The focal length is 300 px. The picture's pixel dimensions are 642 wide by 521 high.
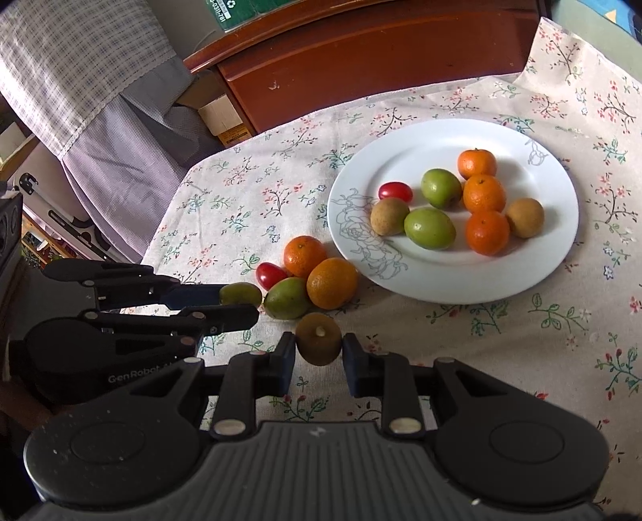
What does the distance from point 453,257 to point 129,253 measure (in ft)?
2.580

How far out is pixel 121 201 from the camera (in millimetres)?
549

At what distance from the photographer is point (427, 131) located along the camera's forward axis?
0.259m

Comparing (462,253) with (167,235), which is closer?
(462,253)

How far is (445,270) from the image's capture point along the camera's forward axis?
0.177 metres

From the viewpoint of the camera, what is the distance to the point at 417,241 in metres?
0.189

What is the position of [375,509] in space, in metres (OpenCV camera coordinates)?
(0.009, 0.038, 0.035)

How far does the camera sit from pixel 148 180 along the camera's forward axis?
0.540m

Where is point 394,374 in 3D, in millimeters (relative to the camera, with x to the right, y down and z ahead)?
(23, 31, 82)

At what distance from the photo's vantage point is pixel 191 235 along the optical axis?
33.8cm

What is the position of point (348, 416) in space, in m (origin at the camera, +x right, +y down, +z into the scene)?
(0.018, 0.084, 0.157)

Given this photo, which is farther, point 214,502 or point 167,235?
point 167,235

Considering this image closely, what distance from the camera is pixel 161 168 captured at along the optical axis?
522 millimetres

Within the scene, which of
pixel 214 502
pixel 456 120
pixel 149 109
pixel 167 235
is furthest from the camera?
pixel 149 109

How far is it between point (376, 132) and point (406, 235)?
0.537ft

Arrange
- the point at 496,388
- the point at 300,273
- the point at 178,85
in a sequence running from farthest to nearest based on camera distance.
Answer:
the point at 178,85
the point at 300,273
the point at 496,388

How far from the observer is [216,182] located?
1.275 feet

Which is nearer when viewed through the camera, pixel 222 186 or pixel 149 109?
pixel 222 186

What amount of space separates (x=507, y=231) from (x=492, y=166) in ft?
0.209

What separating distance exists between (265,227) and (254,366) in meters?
0.208

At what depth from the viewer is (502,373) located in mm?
135

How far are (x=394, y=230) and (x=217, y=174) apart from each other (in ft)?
0.986

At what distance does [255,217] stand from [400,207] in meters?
0.160
